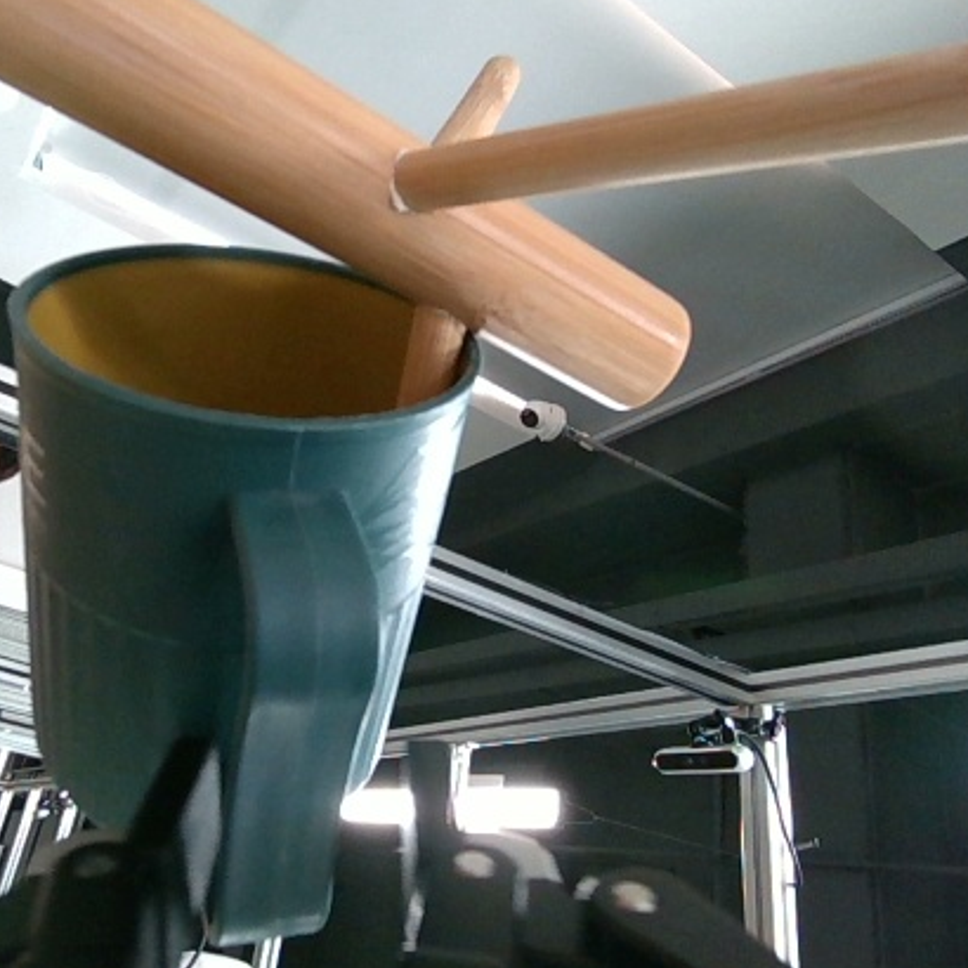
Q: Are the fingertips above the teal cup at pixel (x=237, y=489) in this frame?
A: no
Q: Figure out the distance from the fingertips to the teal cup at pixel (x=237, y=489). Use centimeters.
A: 7.2
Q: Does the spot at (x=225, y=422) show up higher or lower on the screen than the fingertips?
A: higher
